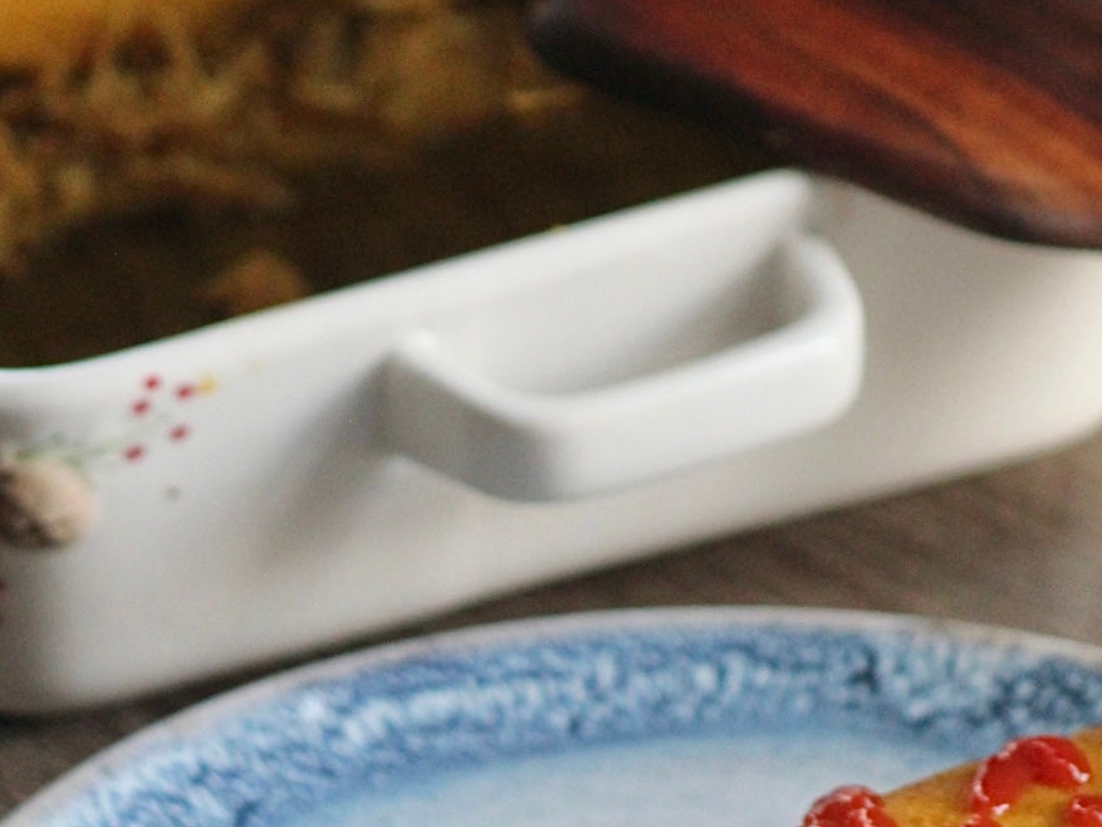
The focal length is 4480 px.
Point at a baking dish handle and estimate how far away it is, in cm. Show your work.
Position in the image: (643, 401)
Edges: (395, 448), (860, 347)
Span in pixels = sqrt((860 - 395)^2 + (448 - 347)^2) = 476 px
Physical span: about 7.9 cm
Depth = focal length * physical span / span in pixels = 4480 * 7.9 / 476 = 74.4 cm
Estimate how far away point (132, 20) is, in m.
0.891
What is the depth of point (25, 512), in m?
0.725
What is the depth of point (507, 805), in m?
0.736
